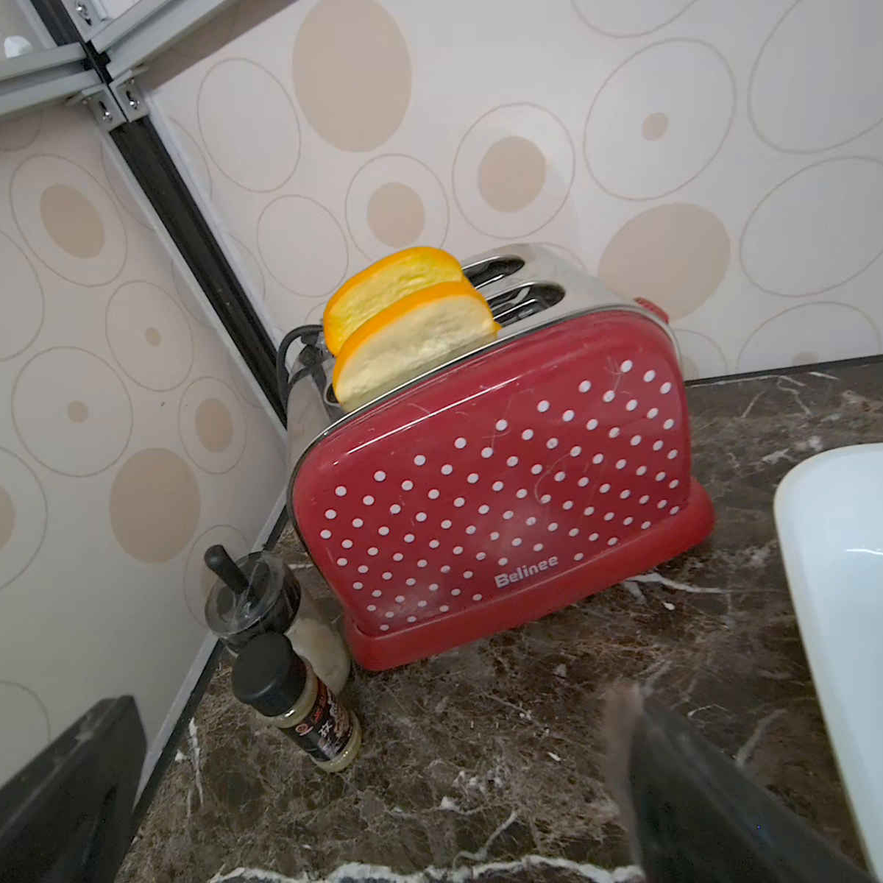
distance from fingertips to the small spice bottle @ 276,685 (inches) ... 8.3
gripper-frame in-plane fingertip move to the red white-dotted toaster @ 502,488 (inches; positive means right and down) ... [+2.9, +2.6]
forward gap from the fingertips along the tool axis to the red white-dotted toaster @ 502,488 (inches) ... 7.2
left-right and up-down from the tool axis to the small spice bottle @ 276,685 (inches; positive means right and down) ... [-2.3, +6.1]
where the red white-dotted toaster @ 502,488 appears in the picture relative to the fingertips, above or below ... above
